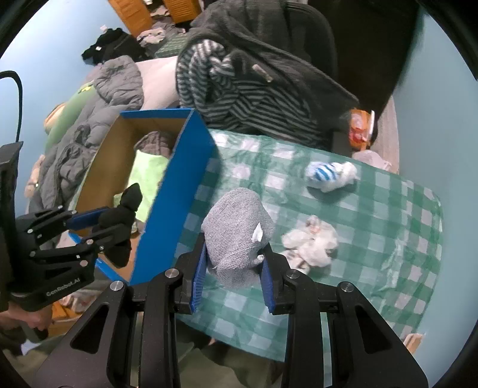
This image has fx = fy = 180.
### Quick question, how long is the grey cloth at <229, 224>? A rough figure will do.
60 mm

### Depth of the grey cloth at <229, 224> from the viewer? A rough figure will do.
103 mm

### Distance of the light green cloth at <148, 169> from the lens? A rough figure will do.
333 mm

